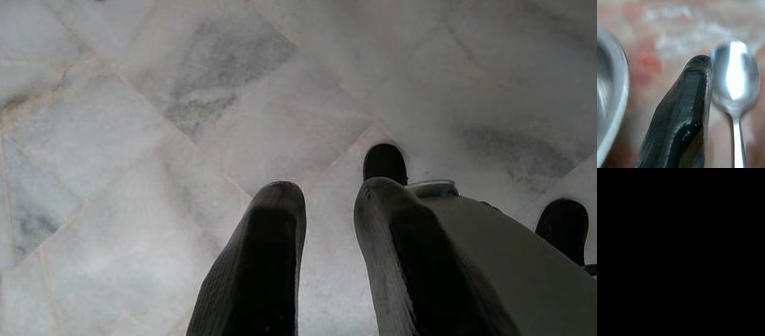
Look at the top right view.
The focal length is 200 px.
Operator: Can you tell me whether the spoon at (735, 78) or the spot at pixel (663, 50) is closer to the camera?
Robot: spoon at (735, 78)
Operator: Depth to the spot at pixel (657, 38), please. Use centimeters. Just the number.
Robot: 20.5
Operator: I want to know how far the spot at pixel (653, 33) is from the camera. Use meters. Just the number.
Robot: 0.212
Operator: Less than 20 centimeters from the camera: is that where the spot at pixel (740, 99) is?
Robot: yes
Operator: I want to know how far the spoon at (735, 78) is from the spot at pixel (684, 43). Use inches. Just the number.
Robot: 3.0
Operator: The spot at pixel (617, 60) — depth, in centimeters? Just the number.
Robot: 10.9
